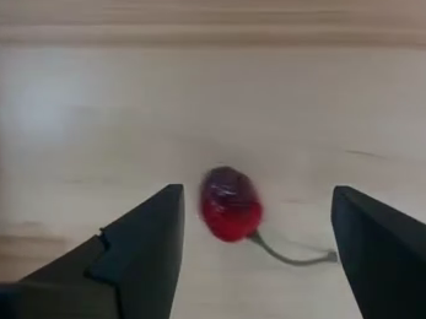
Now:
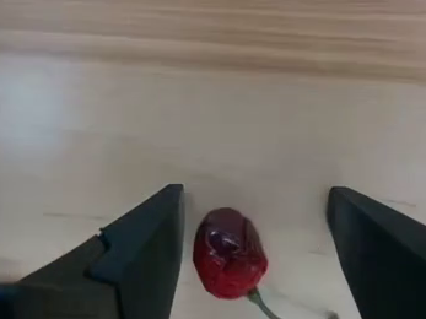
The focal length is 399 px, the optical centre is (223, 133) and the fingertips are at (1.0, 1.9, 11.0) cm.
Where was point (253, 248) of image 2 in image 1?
[251, 198]
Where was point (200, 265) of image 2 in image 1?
[204, 215]
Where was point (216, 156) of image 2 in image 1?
[213, 124]
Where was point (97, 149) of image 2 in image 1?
[109, 124]
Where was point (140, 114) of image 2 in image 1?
[144, 92]
